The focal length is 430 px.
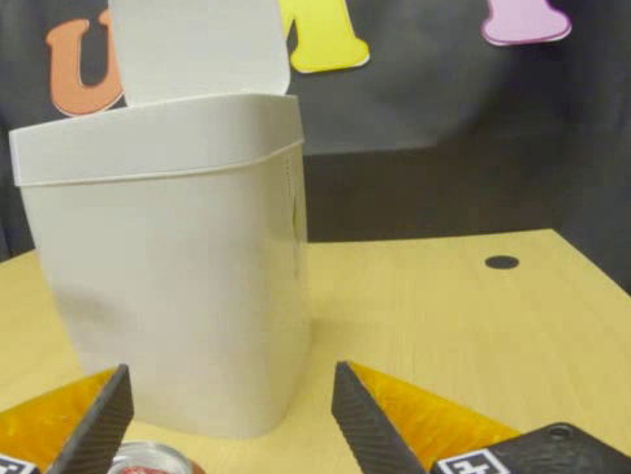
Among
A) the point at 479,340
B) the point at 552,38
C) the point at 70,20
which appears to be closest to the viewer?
the point at 479,340

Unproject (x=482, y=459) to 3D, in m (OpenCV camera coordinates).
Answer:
(0.042, 0.059, 0.078)

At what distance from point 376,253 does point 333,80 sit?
1.142 ft

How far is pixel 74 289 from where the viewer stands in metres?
0.286

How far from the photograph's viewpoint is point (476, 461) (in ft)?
0.253

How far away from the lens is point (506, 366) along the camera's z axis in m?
0.371

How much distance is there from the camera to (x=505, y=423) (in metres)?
0.296

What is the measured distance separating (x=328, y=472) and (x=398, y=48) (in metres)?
0.678

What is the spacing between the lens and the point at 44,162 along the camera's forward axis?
24.0 centimetres

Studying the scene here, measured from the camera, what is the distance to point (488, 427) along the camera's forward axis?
3.92 inches

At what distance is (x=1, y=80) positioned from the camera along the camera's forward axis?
0.858 metres

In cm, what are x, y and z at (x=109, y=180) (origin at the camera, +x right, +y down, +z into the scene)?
(-13.0, -3.9, 23.7)

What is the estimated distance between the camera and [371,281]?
0.599m

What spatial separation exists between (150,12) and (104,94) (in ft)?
1.809

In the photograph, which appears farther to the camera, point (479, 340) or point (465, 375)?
point (479, 340)

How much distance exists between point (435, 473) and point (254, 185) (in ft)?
0.682

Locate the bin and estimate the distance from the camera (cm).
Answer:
(177, 254), 25.3 cm

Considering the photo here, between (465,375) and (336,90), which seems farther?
(336,90)
